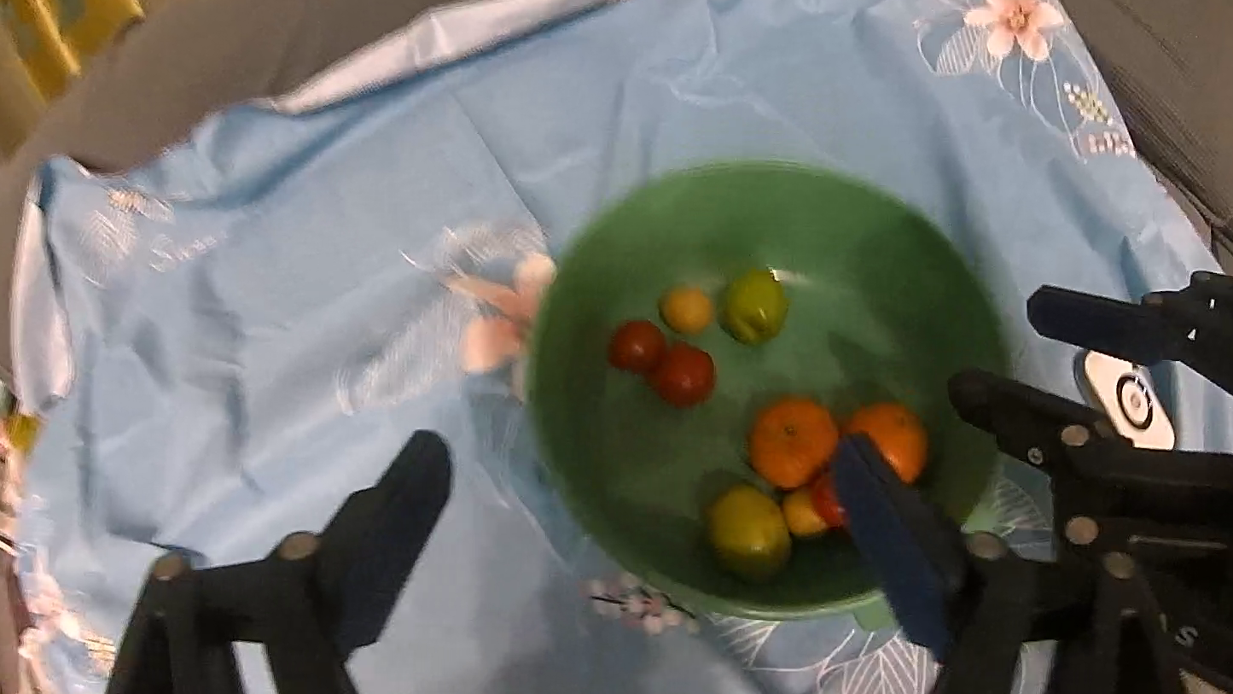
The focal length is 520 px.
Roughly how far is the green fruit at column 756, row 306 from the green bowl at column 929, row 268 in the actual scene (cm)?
approximately 9.1 centimetres

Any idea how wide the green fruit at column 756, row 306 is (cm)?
approximately 3.7 centimetres

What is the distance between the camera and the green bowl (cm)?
approximately 23.0 centimetres

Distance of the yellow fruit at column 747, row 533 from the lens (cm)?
approximately 20.1 centimetres

